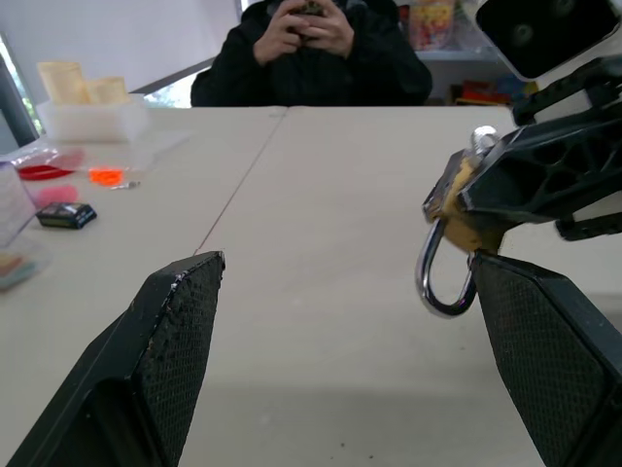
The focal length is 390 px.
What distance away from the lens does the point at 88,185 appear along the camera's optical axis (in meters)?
0.438

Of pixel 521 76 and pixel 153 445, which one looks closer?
pixel 153 445

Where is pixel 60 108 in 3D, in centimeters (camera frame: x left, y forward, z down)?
(35.6, 53.9, -18.1)

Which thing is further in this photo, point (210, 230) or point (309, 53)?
point (309, 53)

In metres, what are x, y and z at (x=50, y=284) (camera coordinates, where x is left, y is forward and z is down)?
(0.205, 0.298, 0.039)

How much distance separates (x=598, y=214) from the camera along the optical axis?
0.133 m

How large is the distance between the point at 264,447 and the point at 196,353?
13.4 cm

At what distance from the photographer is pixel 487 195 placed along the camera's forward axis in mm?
98

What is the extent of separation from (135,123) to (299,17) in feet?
1.309

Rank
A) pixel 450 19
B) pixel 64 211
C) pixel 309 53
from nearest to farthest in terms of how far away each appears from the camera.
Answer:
pixel 64 211
pixel 309 53
pixel 450 19

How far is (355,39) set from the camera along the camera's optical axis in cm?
83.4

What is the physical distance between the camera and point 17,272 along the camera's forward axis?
0.286 meters

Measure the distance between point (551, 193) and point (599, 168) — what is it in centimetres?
1.4

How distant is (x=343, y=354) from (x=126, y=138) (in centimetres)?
48.3

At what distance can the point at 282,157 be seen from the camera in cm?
49.9

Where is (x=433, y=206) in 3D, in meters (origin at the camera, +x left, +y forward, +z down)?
(-0.034, 0.106, -0.008)

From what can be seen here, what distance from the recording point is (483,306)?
96 millimetres

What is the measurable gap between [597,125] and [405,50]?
916mm

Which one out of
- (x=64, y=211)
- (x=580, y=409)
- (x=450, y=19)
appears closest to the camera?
(x=580, y=409)

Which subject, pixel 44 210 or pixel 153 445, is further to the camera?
pixel 44 210

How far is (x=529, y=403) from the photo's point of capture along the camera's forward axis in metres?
0.075

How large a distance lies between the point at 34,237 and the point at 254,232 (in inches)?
7.88

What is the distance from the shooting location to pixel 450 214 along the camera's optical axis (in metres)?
0.101
